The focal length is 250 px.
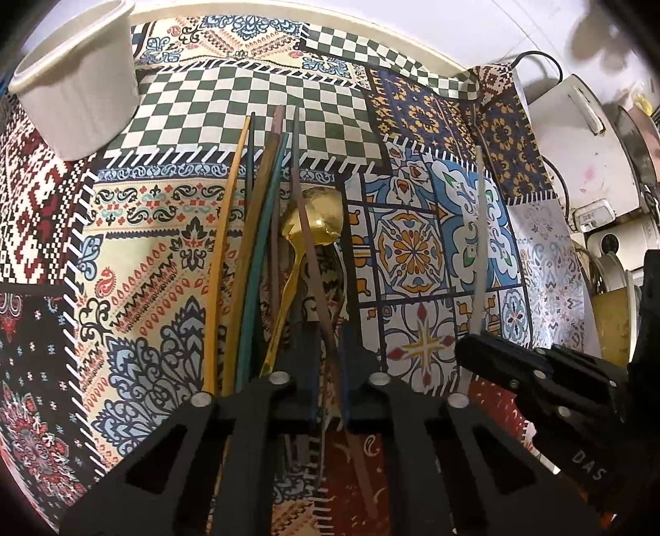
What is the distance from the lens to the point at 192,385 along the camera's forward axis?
10.4 cm

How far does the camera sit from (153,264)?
110 millimetres

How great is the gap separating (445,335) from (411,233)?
0.078 meters

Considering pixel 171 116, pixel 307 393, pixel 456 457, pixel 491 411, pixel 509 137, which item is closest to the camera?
pixel 456 457

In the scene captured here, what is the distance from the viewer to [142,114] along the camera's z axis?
0.121m

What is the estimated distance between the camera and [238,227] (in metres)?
0.132

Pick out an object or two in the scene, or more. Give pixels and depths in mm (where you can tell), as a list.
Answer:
- patchwork-print cloth (413, 248): 172 mm
- white tub (83, 91)
- gold spoon (318, 223): 131 mm
- white appliance (578, 136)

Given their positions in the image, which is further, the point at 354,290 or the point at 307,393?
the point at 354,290

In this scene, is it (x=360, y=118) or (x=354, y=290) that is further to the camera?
(x=360, y=118)

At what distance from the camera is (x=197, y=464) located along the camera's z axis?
4.2 centimetres

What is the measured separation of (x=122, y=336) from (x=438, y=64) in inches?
17.15

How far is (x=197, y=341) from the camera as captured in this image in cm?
11.1

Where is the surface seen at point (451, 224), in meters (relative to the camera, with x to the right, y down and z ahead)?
(0.102, -0.035, 0.194)

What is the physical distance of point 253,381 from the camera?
0.077m

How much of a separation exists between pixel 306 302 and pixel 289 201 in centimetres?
6.0

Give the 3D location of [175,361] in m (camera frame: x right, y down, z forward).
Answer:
(-0.078, 0.048, 0.104)

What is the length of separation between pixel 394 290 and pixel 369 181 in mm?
78

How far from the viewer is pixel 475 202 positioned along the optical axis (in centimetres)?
21.7
